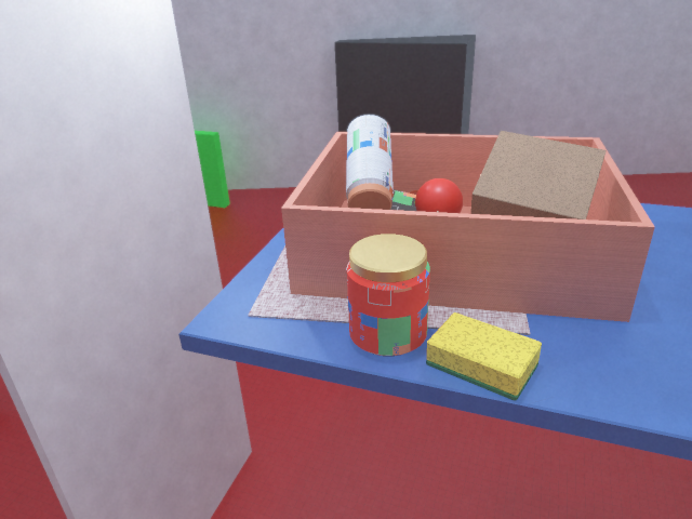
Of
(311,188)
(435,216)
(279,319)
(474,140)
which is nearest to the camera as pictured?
(435,216)

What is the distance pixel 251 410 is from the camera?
1.761m

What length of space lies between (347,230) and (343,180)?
30.2 centimetres

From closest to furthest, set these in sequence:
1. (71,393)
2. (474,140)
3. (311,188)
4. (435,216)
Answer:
(435,216) → (311,188) → (474,140) → (71,393)

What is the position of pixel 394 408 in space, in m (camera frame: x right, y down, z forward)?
(0.154, 0.475, 1.745)

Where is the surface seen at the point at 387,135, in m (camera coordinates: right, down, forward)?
(0.059, -0.176, 0.776)

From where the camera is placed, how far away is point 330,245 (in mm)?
649

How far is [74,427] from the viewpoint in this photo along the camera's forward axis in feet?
3.049

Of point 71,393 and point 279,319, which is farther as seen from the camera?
point 71,393

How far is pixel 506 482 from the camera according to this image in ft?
4.885

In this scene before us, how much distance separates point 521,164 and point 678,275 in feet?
0.847

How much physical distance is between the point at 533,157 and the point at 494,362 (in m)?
0.278

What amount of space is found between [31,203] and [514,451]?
4.534 ft

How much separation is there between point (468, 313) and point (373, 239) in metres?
0.156

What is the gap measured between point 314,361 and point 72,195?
52.5 cm

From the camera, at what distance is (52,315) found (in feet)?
2.801

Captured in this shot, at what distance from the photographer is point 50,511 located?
146.5 centimetres

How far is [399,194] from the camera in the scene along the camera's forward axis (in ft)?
2.728

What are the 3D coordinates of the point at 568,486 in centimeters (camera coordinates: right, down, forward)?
(59.9, 61.1, 147.3)

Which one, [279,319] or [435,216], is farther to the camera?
[279,319]

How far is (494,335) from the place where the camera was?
0.561 m

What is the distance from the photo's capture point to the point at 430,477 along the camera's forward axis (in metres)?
1.513

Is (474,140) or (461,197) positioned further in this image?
(474,140)
